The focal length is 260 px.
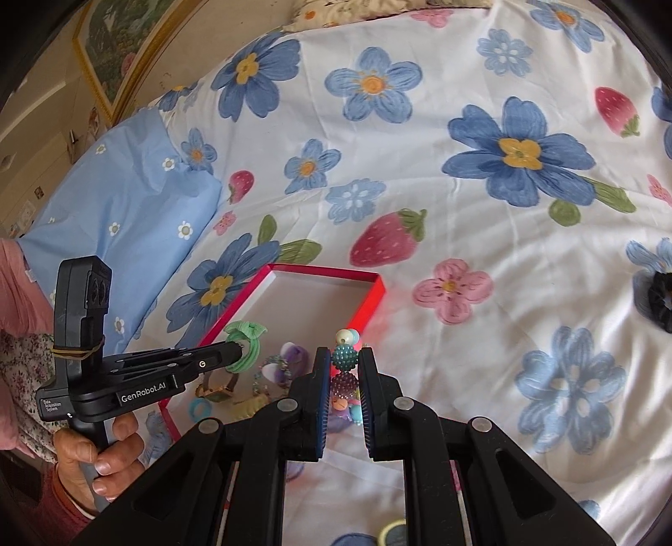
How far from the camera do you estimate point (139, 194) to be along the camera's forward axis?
62.4 cm

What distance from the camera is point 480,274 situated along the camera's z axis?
243mm

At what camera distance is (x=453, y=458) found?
0.06 meters

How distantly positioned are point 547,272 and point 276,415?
0.27m

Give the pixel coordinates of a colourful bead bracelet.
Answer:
(345,357)

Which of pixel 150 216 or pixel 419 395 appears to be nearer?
pixel 419 395

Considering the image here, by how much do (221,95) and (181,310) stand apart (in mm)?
533

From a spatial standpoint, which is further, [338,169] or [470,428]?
[338,169]

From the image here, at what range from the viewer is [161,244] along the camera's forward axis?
1.854 ft

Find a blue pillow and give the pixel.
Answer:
(122,202)

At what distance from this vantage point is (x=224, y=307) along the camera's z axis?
414mm

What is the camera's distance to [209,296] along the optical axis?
1.500 ft

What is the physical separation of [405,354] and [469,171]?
31.9 cm

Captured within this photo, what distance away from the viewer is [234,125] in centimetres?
52.1

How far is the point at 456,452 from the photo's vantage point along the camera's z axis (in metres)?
0.06

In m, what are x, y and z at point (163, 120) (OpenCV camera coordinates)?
(-0.633, -0.595, 0.611)

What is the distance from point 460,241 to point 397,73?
350mm

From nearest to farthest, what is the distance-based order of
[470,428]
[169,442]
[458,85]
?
[470,428] → [169,442] → [458,85]

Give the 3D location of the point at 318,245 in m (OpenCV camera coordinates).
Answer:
(-0.037, -0.071, 0.430)

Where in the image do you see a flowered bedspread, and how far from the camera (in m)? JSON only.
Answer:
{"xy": [462, 210], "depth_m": 0.309}
